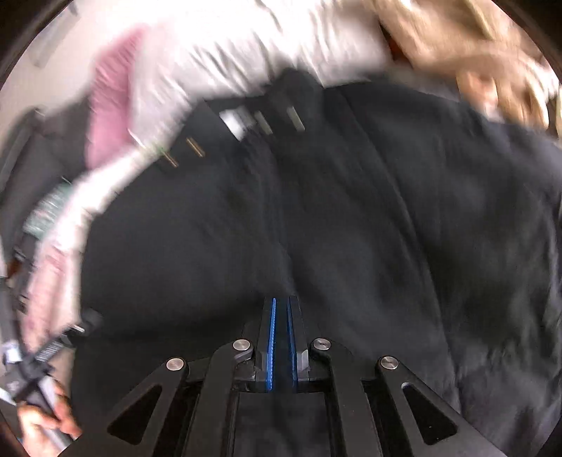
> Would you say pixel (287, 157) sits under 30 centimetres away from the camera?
yes
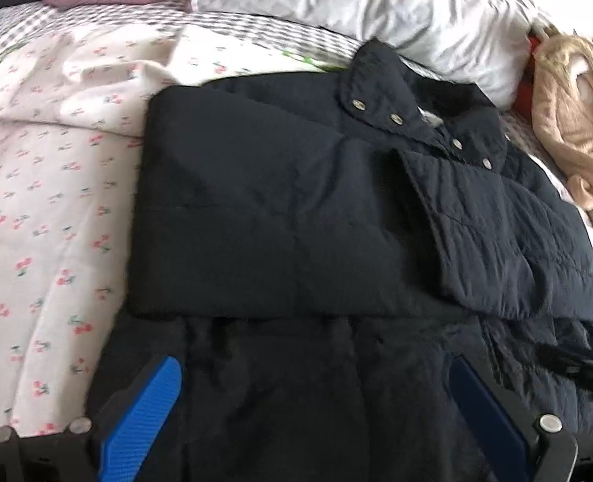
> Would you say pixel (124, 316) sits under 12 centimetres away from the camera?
no
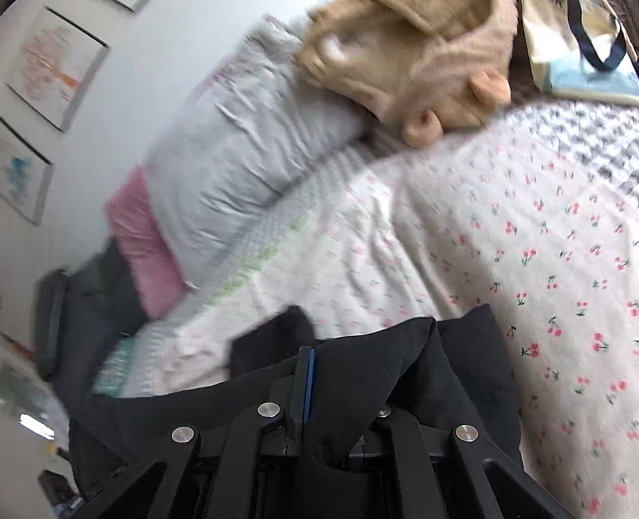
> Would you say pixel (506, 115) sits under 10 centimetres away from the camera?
no
